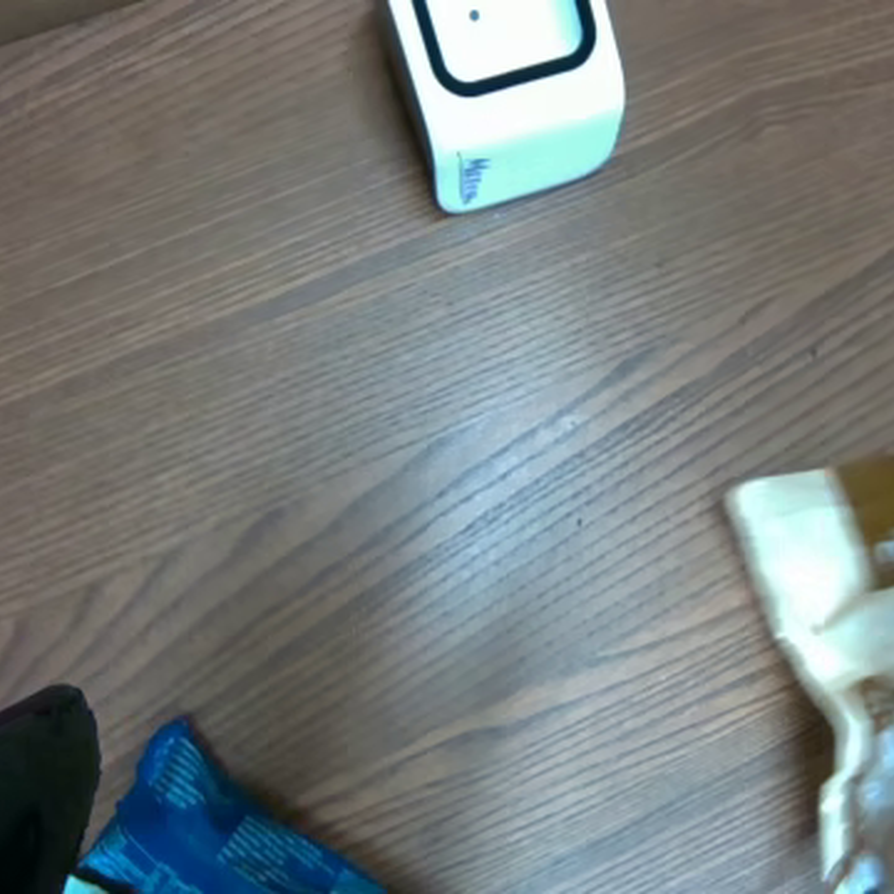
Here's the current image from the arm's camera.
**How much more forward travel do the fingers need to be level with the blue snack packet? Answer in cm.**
13.6 cm.

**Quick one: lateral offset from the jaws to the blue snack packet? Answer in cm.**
Left 12.1 cm.

